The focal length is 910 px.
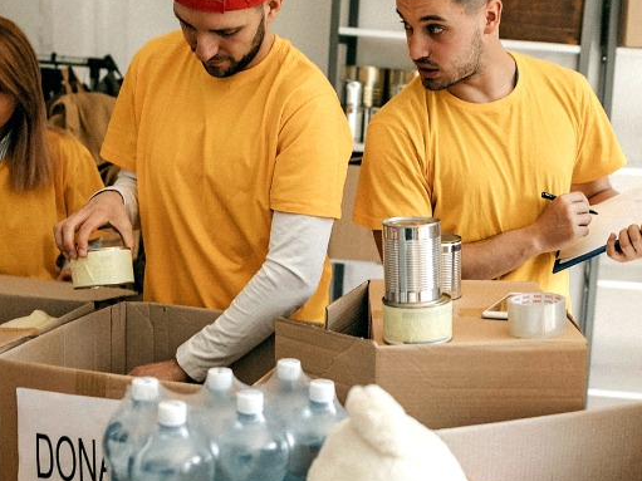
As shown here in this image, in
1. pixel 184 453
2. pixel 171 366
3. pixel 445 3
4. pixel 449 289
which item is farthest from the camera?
pixel 445 3

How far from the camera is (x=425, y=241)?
3.27 feet

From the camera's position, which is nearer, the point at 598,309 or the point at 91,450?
the point at 91,450

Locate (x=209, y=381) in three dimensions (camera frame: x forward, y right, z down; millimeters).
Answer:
(985, -114, 148)

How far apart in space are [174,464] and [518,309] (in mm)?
424

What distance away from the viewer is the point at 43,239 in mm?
2132

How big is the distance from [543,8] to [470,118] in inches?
58.2

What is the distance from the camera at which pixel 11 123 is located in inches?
85.2

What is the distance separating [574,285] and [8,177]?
2.27 meters

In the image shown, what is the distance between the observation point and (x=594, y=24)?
126 inches

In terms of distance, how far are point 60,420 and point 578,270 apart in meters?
2.73

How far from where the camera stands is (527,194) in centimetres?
175

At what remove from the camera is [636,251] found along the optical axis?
153 cm

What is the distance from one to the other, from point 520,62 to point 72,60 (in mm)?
1907

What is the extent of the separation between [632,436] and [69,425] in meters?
0.67

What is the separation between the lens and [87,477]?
116 centimetres

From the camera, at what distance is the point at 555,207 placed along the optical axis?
1665 mm

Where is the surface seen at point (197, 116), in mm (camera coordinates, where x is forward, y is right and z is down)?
(1683, -211, -219)

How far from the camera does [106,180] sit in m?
3.08

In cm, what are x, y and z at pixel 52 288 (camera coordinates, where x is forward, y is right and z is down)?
(163, -44, 8)

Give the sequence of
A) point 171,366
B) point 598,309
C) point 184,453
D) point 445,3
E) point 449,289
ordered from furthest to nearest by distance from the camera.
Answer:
1. point 598,309
2. point 445,3
3. point 171,366
4. point 449,289
5. point 184,453

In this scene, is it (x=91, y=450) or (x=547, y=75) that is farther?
(x=547, y=75)

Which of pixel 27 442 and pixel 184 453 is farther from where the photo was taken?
pixel 27 442
